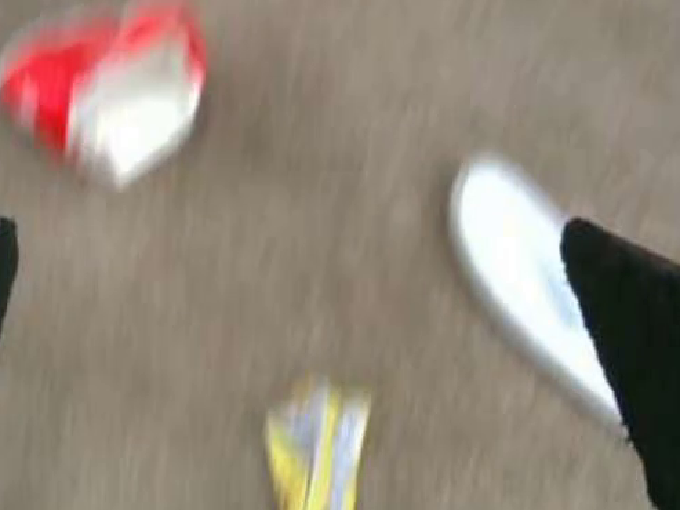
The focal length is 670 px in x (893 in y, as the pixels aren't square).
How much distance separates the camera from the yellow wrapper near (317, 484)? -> About 41.8cm
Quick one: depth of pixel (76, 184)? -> About 45.6cm
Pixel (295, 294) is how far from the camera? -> About 47.5cm
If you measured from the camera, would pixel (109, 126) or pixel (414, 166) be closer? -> Pixel (109, 126)
